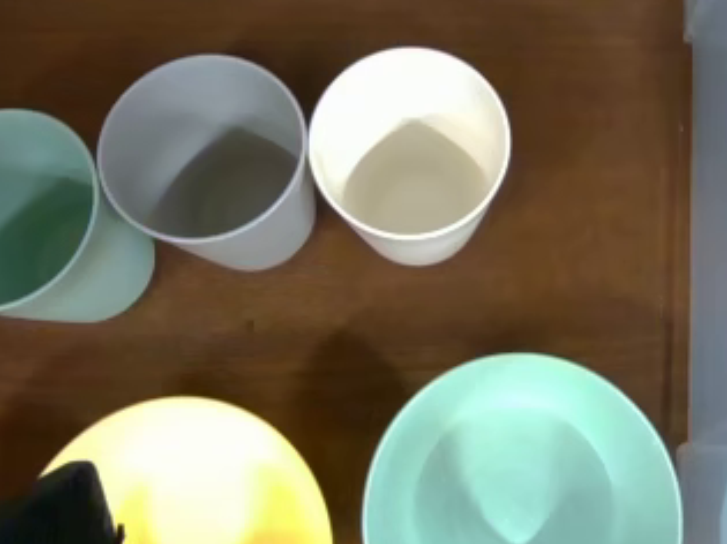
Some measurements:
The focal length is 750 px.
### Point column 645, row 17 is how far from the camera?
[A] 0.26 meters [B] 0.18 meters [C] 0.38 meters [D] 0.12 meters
C

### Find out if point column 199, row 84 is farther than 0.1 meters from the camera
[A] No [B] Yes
B

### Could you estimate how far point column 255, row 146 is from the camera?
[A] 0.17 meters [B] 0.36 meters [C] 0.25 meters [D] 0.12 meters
B

